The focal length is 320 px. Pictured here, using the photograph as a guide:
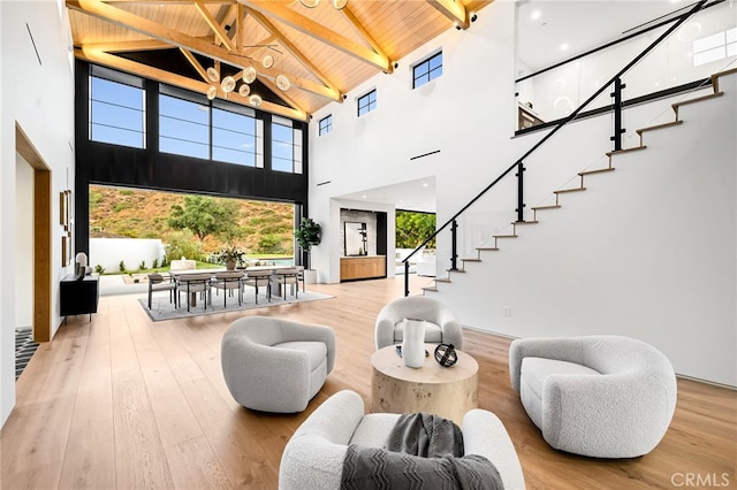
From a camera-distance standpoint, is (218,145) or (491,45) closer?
(491,45)

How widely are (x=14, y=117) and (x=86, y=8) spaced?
4.52 metres

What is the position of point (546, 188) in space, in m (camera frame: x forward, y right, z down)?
(4.91, 2.71, -0.87)

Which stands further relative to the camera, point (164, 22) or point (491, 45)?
point (164, 22)

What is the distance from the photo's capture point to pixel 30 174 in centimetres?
452

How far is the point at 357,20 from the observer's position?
7008mm

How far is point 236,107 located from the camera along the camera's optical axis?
384 inches

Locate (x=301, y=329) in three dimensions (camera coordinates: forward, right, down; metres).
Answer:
(3.00, -0.63, 0.79)

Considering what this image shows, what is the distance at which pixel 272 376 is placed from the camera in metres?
2.35

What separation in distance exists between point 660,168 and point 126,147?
1029cm

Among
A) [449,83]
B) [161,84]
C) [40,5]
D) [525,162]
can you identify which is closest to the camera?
[40,5]

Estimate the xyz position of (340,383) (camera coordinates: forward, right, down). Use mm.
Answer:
(2971, -260, 1279)

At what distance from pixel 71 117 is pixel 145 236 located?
7192 millimetres

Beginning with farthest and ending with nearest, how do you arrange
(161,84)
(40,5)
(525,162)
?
(161,84)
(525,162)
(40,5)

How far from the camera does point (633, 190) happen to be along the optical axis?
3.44 meters

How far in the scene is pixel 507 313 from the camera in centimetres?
448

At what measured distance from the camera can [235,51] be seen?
22.5 feet

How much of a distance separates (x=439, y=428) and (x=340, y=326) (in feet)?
12.5

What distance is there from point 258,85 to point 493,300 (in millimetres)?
9620

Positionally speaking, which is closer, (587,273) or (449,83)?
(587,273)

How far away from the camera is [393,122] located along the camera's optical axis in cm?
797

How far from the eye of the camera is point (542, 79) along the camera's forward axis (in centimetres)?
523

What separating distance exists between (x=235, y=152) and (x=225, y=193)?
138 centimetres
